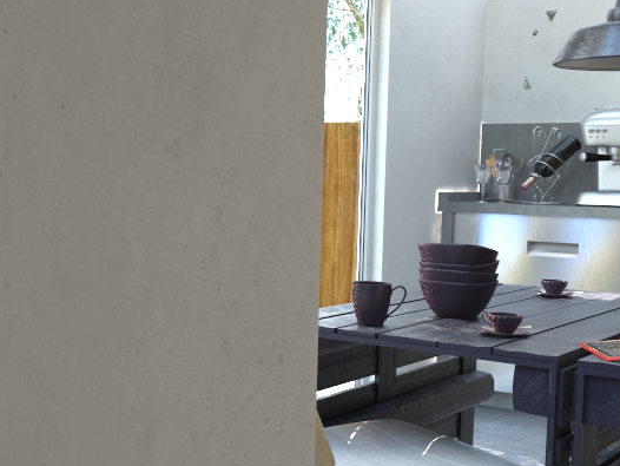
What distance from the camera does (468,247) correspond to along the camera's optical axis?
293cm

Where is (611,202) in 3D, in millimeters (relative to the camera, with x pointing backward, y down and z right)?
(-5391, -144, 1410)

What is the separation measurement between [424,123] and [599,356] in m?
3.11

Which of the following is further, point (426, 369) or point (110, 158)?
point (426, 369)

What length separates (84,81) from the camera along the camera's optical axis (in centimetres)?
64

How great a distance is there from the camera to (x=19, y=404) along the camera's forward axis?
1.97 feet

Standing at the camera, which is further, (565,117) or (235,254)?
(565,117)

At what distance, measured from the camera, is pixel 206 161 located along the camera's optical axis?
759 mm

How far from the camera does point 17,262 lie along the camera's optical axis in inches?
23.4

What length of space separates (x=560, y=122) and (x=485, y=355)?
3620 millimetres

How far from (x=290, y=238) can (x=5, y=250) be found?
32 centimetres

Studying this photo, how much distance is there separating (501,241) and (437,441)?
2.84 metres

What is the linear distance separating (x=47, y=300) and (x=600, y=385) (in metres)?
1.97

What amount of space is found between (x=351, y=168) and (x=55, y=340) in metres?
4.39

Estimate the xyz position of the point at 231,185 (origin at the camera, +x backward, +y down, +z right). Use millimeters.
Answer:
(-789, -36, -59)

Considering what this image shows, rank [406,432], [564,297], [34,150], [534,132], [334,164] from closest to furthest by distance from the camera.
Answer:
[34,150] → [406,432] → [564,297] → [334,164] → [534,132]

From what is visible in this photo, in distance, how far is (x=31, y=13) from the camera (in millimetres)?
596

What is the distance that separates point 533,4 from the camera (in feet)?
19.5

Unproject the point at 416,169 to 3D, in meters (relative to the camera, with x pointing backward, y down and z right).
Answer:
(-5.42, -0.32, 0.52)

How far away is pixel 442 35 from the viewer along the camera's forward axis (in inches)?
220

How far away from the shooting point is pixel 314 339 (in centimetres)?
91

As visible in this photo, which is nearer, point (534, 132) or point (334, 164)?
point (334, 164)

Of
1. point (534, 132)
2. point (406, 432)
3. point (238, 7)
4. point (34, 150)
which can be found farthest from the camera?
point (534, 132)
